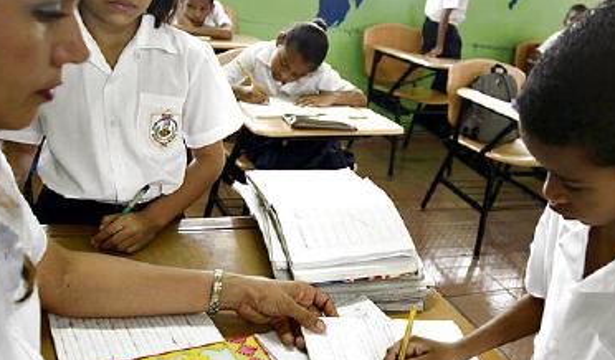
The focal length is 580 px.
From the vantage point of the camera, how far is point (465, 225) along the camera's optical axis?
12.2 feet

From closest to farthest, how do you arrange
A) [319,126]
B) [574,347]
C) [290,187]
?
1. [574,347]
2. [290,187]
3. [319,126]

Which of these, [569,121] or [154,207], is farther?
[154,207]

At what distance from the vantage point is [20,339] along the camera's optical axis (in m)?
0.59

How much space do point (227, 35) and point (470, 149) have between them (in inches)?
72.8

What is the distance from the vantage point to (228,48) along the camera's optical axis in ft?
12.7

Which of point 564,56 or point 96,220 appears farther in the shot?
point 96,220

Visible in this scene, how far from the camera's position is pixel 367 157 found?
470 cm

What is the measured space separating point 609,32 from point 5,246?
30.9 inches

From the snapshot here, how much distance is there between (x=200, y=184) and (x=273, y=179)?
0.95 ft

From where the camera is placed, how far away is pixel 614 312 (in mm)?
968

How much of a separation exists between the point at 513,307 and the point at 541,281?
9 cm

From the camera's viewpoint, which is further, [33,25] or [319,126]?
[319,126]

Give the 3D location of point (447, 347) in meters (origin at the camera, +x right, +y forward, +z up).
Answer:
(0.22, 0.95, -0.26)

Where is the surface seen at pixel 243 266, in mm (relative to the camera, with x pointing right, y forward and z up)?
(-127, 1145, -168)

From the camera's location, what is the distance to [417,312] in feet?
3.62

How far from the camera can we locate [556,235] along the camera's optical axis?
118 cm

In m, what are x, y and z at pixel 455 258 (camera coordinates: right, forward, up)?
(0.81, 3.29, -0.43)

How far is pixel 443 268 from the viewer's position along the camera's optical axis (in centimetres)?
316

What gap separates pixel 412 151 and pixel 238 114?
3.69 metres

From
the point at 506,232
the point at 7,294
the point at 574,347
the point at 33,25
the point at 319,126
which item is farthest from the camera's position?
the point at 506,232

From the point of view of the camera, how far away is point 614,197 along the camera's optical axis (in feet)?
2.90

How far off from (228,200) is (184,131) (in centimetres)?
202
